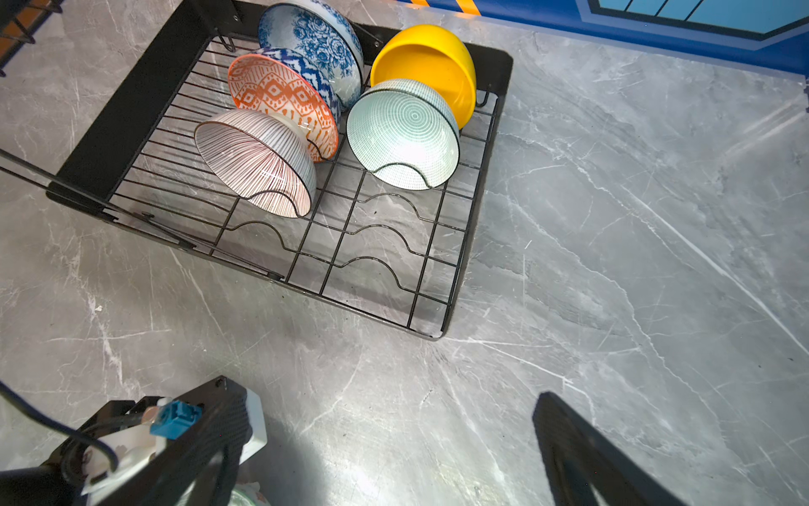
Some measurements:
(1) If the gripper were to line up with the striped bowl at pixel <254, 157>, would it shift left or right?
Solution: left
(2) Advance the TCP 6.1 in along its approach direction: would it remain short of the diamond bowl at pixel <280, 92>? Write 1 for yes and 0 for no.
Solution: 1
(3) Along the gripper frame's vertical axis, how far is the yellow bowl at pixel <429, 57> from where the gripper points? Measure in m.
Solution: up 0.115 m
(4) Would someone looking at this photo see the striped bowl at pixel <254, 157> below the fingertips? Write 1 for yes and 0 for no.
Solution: 0
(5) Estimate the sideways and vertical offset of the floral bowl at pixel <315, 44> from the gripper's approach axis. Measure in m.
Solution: left 0.091 m, up 0.136 m
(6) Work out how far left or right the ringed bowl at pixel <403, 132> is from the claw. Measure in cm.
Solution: right 1.3 cm
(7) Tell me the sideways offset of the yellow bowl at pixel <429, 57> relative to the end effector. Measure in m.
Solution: right 0.037 m
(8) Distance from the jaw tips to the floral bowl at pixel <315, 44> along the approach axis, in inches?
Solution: 13.8 in
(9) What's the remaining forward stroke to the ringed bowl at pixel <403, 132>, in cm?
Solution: 26.0 cm
